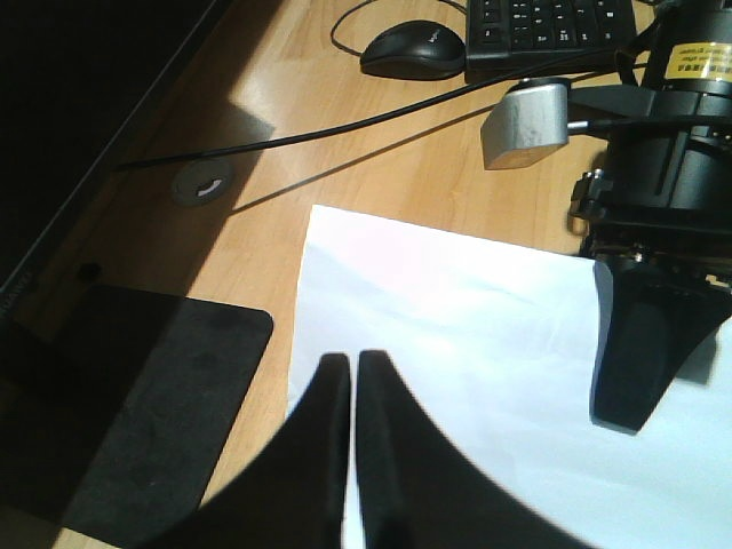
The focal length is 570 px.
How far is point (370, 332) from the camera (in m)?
0.287
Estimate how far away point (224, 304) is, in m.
0.439
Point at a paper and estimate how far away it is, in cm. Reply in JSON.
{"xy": [484, 323], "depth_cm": 27.3}
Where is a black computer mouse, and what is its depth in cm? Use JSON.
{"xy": [415, 50], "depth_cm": 53.4}
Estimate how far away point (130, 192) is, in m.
0.558
